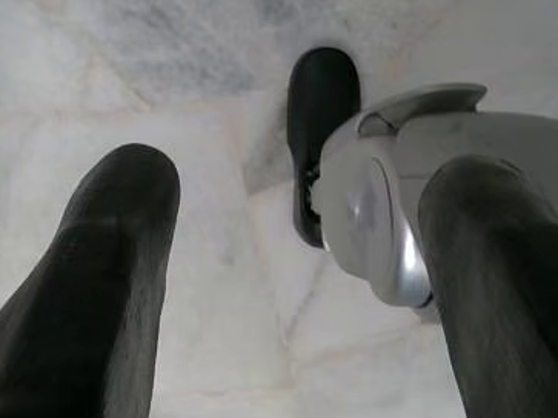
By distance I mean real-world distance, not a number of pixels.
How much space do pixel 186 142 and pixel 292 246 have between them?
0.501 feet

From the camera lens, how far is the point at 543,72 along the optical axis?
2.039 ft

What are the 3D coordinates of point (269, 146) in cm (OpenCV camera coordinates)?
(-1.0, -6.3, 62.4)

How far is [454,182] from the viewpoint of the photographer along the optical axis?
9.9cm

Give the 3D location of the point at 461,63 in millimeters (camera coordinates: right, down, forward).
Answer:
(179, -144, 614)

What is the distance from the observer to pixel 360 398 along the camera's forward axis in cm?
70.2

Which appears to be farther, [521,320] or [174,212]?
[174,212]

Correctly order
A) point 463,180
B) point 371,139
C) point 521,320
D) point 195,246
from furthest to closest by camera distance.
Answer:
point 195,246 > point 371,139 > point 463,180 > point 521,320

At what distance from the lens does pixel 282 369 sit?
0.688 m

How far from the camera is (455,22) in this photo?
1.980 feet

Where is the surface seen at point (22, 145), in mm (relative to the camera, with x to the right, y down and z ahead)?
(-260, -65, 617)

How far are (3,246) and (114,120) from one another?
0.593 feet

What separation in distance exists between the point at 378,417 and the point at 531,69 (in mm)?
402

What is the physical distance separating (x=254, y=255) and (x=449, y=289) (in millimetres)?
563

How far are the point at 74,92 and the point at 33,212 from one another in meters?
0.133

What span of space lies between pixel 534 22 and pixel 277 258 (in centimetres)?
34.6

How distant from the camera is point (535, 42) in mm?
613

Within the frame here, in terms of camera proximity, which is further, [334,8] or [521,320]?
[334,8]

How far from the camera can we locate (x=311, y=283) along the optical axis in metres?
0.663

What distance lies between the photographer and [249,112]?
24.20 inches

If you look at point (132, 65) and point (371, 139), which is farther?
point (132, 65)

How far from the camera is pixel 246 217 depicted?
2.107 feet

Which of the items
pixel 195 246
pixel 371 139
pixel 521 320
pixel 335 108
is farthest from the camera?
pixel 195 246
